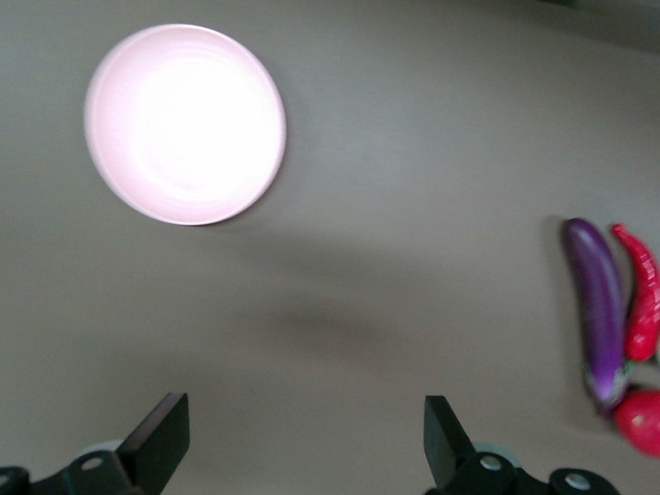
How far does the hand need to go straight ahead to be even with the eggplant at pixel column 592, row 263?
26.9 cm
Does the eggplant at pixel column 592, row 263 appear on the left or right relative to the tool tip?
right
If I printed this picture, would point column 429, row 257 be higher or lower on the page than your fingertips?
higher
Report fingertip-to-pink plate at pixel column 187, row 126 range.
35.6 cm
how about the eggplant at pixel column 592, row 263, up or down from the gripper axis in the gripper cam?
up
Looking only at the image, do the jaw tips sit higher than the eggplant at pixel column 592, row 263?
no
